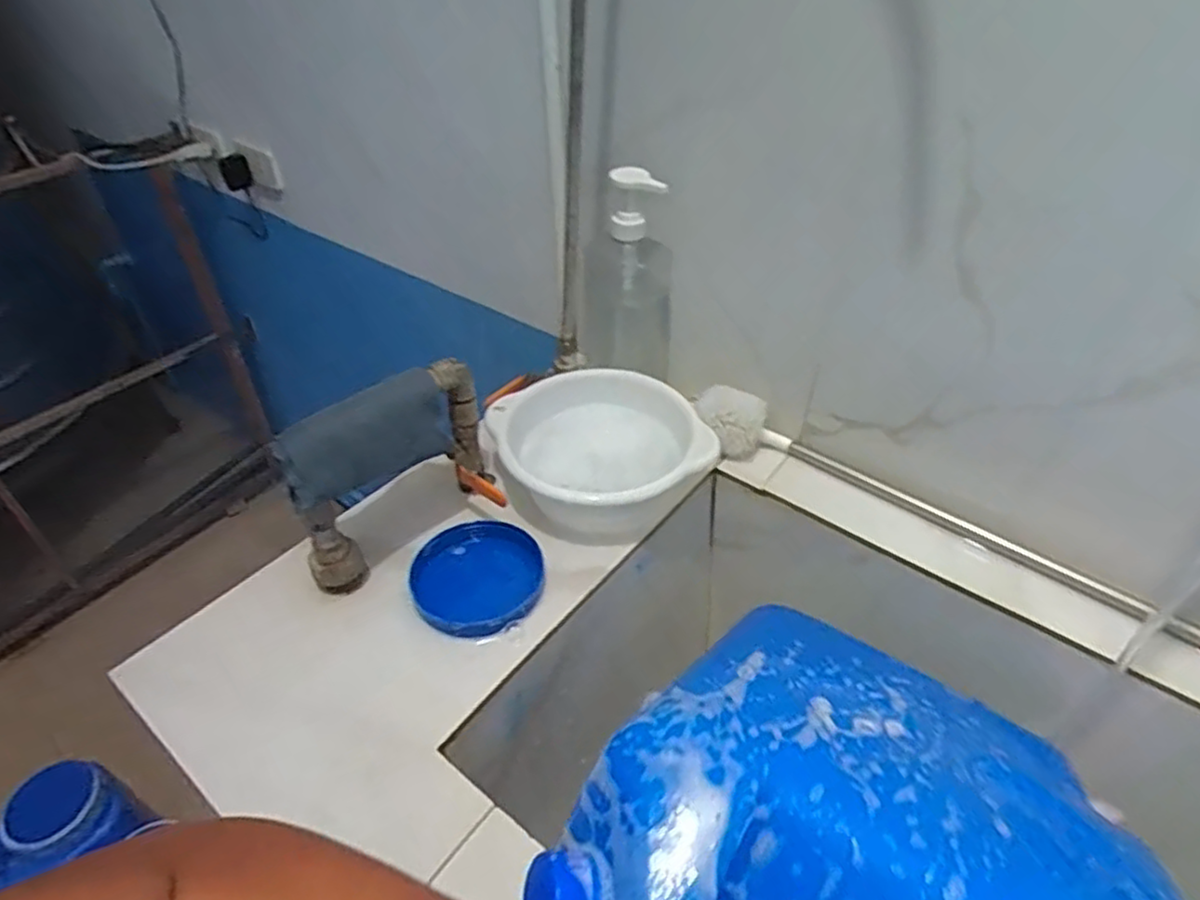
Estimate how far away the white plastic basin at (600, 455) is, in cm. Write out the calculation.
Edge pixels: (490, 455), (721, 455)
Physical size ~ 24.2 cm
Size in the image = 721 - 490 = 231 px
Focal length ~ 690 px
Depth = focal length * physical size / size in the image = 690 * 24.2 / 231 = 72.3 cm
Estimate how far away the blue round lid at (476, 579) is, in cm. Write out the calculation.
Edge pixels: (408, 579), (545, 579)
Physical size ~ 12.8 cm
Size in the image = 545 - 408 = 137 px
Depth = focal length * physical size / size in the image = 690 * 12.8 / 137 = 64.5 cm
